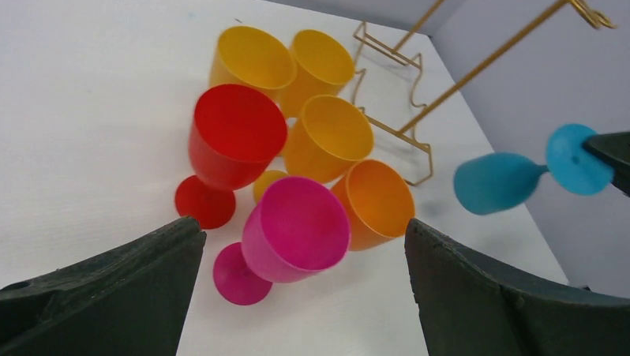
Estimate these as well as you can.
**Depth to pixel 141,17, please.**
50.6cm.

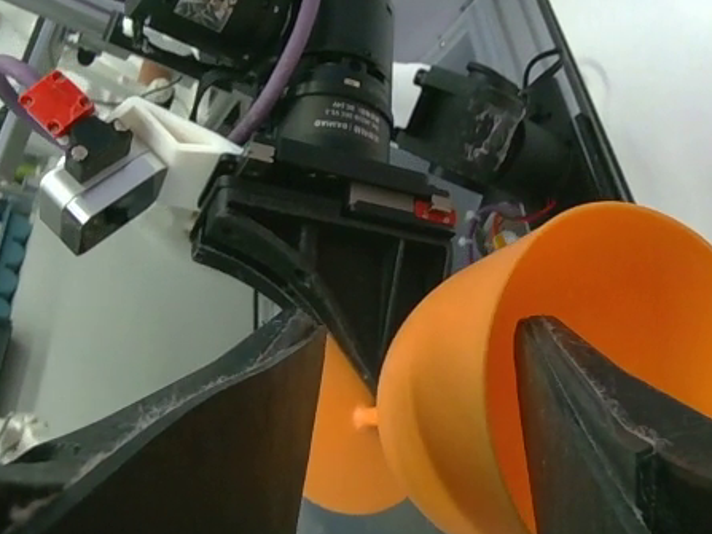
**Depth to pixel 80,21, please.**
71.4cm.

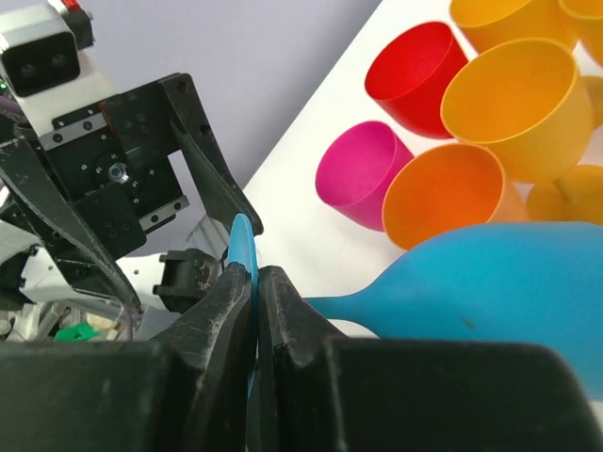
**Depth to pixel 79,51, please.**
23.2cm.

